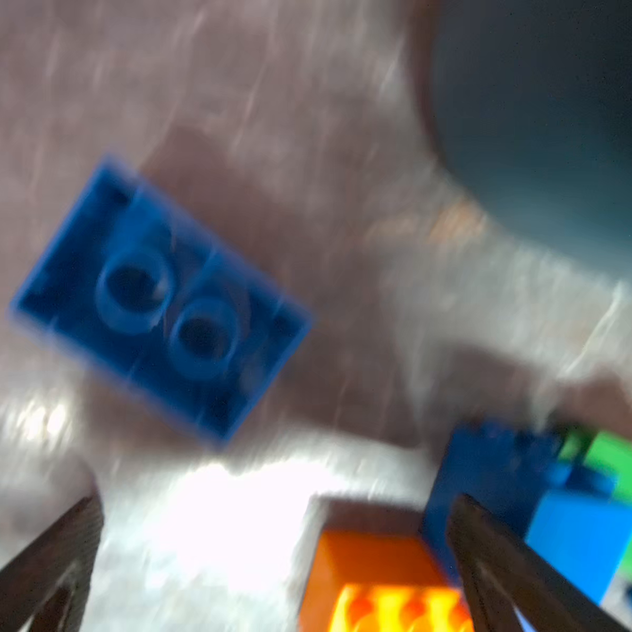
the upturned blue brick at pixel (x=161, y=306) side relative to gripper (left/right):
Left.
